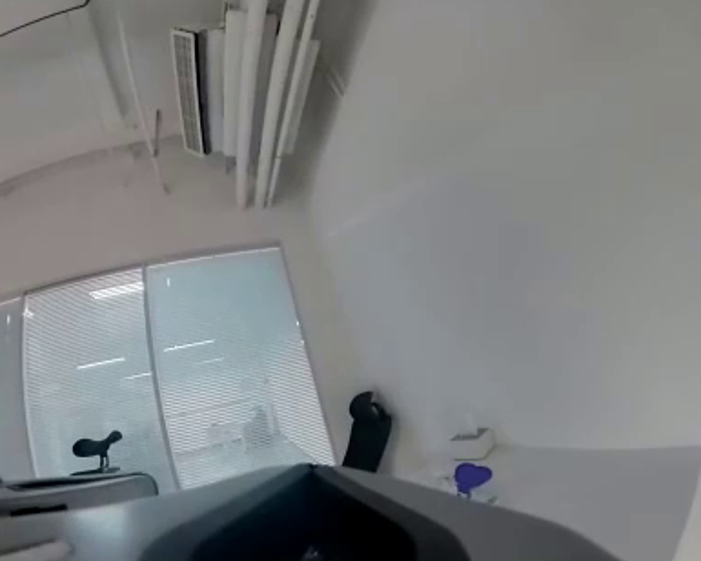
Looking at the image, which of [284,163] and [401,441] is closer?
[401,441]

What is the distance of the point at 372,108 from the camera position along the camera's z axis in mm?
1279

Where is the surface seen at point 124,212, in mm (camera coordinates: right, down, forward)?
(-1779, -626, 1798)

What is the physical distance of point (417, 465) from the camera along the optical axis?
1232 mm

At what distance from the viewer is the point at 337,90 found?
60.38 inches

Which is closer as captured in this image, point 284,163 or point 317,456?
point 317,456

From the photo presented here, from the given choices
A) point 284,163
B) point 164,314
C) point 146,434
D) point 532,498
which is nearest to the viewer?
point 532,498

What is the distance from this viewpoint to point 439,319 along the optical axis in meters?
1.074

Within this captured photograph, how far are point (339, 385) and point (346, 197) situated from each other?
1.227 m

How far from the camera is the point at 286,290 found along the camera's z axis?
2.025 meters

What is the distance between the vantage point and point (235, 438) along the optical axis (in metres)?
1.460

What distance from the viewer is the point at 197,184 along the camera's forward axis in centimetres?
212.6

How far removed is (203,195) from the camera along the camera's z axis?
2.102 metres

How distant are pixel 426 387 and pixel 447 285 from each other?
1.557 ft

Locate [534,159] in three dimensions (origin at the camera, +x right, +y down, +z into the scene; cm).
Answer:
(49.2, -33.5, 67.0)

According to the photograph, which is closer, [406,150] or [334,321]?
[406,150]

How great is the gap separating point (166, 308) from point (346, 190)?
1.428 m

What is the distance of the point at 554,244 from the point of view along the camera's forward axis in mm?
655

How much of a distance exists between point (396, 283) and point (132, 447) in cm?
187.4

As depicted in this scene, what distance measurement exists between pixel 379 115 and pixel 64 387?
247.7 centimetres

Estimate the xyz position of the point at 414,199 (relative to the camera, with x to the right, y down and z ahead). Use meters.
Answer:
(0.261, -0.333, 1.132)

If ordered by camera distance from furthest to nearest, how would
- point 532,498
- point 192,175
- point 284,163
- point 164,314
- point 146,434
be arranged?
point 284,163
point 192,175
point 164,314
point 146,434
point 532,498

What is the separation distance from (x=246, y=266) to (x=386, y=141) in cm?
132.1
